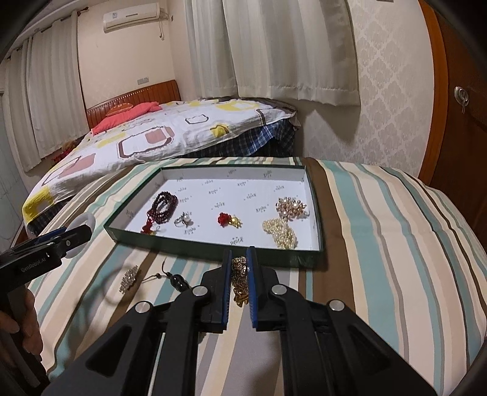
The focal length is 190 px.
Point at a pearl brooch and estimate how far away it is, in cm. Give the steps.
Pixel: (278, 227)
Edges: (273, 239), (289, 226)
Apparent size = sqrt((289 - 273)^2 + (239 - 226)^2) = 21 px
True size ≈ 2.7 cm
Distance = focal length * true size / apparent size = 190 * 2.7 / 21 = 24.4 cm
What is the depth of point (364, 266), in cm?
19.0
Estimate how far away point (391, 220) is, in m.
0.243
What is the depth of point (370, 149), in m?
0.648
